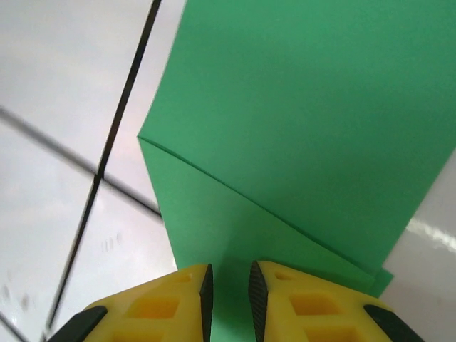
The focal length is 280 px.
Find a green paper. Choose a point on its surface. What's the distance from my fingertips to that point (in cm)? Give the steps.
Where the fingertips would meet: at (234, 277), depth ≈ 9.3 cm
Green paper: at (307, 106), depth ≈ 8.4 cm
Forward = object depth - fingertip depth = 8.4 - 9.3 = -0.9 cm
Right of the fingertips ≈ 2.2 cm
Down from the fingertips ≈ -5.5 cm
Distance = √(forward² + right² + down²) = √((-0.9)² + 2.2² + (-5.5)²) = 6.0 cm
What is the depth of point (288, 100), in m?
0.086
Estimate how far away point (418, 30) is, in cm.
7.3
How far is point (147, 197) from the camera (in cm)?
11.0
